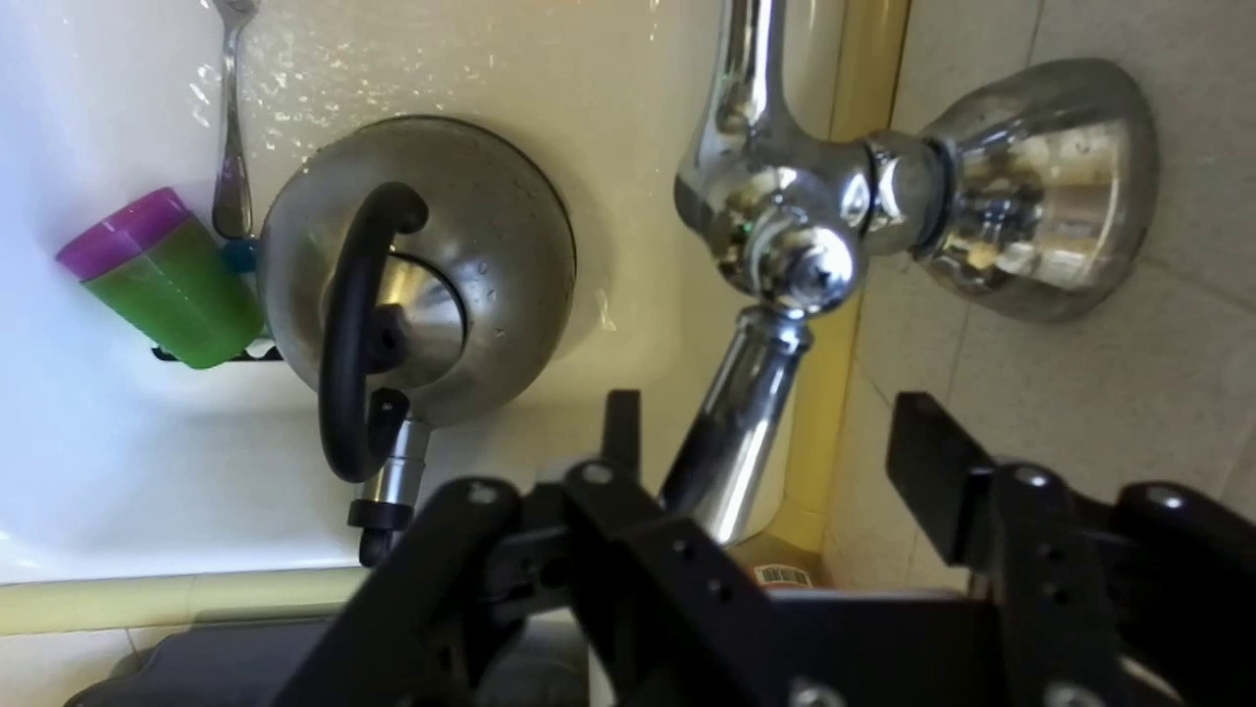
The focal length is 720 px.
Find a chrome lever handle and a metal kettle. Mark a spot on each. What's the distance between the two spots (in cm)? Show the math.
Chrome lever handle: pixel (739, 422), depth: about 14.7 cm
Metal kettle: pixel (490, 245), depth: about 38.7 cm
Difference in the image plane: about 12.3 cm
Depth difference = 38.7 - 14.7 = 24.0 cm
Distance = sqrt(difference in the image plane^2 + depth difference^2) = sqrt(12.3^2 + 24.0^2) = 27.0 cm
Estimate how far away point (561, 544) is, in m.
0.12
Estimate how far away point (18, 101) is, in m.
0.42
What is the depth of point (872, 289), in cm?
33.6
